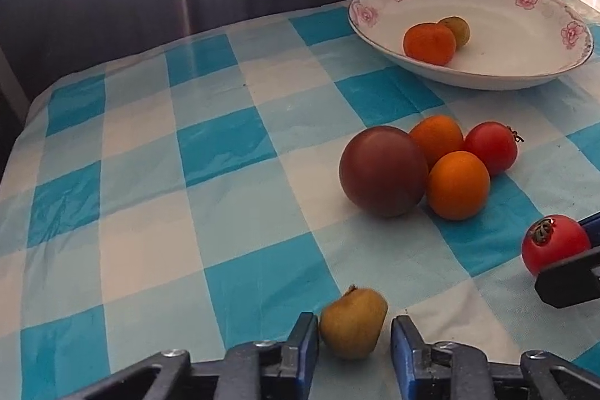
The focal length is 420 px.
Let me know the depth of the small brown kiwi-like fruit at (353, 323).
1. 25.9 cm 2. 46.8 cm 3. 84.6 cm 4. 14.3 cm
4.

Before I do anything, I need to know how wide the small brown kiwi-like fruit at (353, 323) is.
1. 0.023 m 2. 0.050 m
1.

